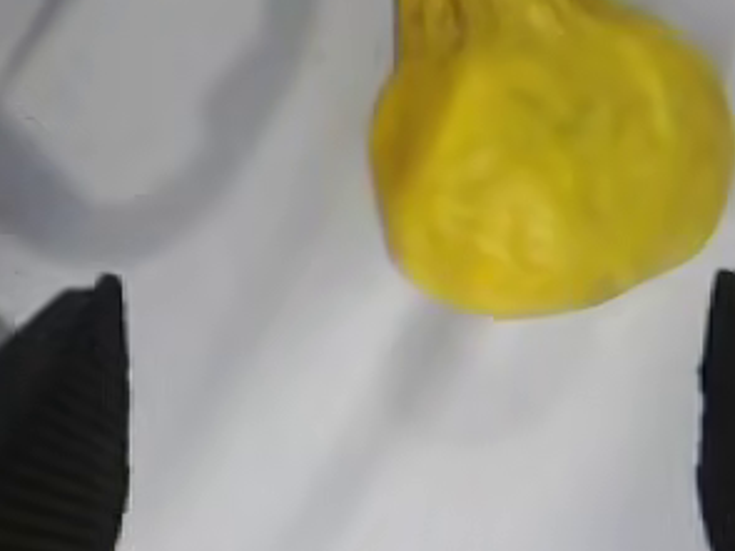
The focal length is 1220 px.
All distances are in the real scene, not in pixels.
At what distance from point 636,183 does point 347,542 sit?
0.389 feet

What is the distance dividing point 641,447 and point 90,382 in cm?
19.4

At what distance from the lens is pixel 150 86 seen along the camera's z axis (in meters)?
0.28

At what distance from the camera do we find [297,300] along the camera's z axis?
0.29m

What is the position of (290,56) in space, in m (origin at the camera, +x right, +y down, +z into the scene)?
(-0.018, -0.051, 0.280)

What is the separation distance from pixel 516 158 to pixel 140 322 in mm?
114

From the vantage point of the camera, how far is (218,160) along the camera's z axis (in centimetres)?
28.4

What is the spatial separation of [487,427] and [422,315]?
0.03 m

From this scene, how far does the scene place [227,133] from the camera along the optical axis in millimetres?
283

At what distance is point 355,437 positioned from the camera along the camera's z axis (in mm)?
287

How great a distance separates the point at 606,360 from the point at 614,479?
27mm

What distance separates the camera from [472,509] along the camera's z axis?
286 mm

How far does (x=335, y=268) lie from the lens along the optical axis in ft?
0.93

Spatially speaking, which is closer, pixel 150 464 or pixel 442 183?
pixel 442 183

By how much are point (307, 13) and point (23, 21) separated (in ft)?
0.21

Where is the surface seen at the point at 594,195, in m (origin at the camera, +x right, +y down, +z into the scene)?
(0.040, -0.014, 0.213)

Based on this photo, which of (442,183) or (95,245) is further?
(95,245)

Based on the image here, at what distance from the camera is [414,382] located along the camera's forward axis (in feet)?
0.93

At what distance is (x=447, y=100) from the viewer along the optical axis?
213 millimetres

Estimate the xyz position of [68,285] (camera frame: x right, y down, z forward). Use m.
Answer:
(-0.069, 0.002, 0.290)

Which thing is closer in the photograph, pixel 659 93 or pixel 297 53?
pixel 659 93
